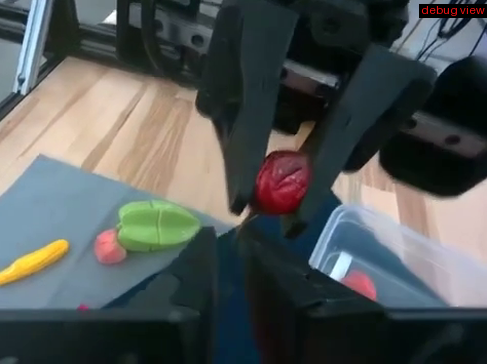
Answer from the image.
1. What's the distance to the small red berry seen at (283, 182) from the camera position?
4 inches
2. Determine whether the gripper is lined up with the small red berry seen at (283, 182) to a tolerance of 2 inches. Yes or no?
Yes
